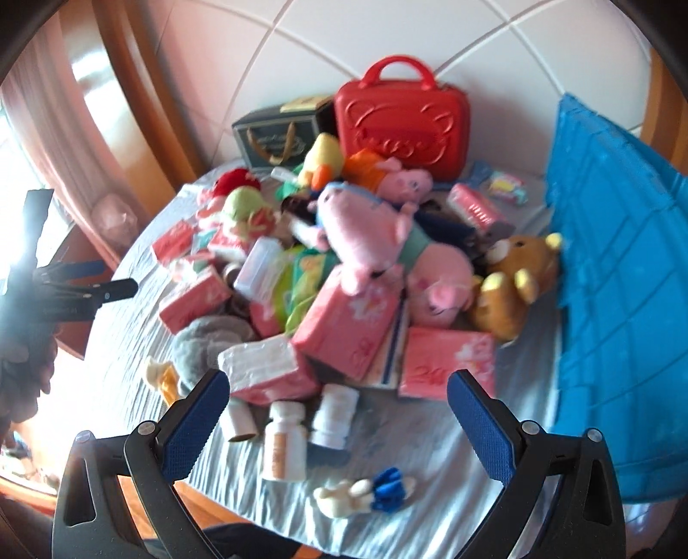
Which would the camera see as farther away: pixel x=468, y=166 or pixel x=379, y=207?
Pixel x=468, y=166 sits farther back.

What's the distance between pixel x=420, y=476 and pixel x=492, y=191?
Roughly 580 millimetres.

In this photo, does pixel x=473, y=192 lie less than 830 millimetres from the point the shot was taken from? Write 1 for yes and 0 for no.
1

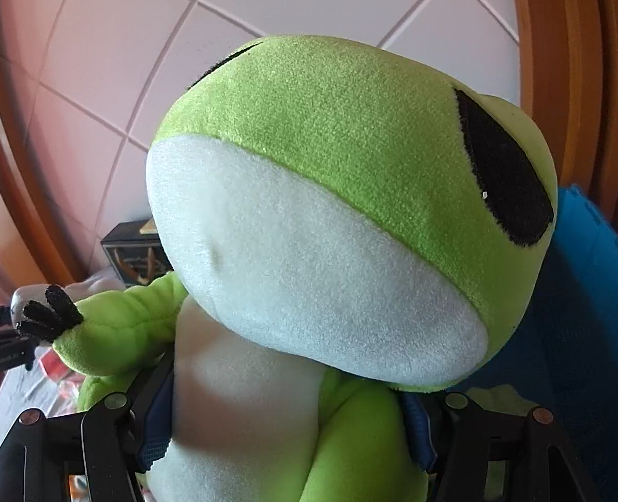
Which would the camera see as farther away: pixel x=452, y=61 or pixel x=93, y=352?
Pixel x=452, y=61 sits farther back.

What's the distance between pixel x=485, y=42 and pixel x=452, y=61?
Roughly 111 millimetres.

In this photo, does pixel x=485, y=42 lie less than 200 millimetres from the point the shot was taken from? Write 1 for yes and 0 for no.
0

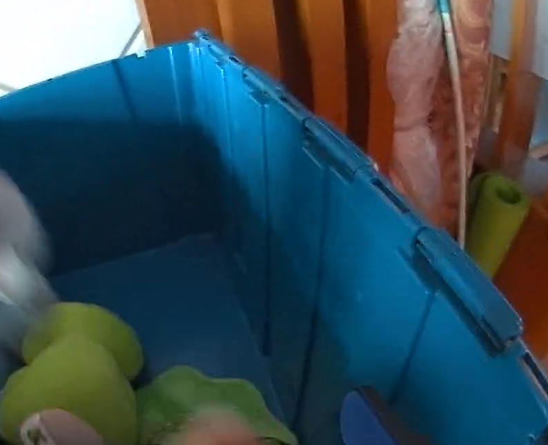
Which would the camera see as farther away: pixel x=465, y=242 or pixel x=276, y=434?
Pixel x=465, y=242 sits farther back.

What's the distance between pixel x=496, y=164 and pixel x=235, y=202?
Roughly 989 millimetres.

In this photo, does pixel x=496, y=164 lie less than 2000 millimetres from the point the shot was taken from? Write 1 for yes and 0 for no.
1

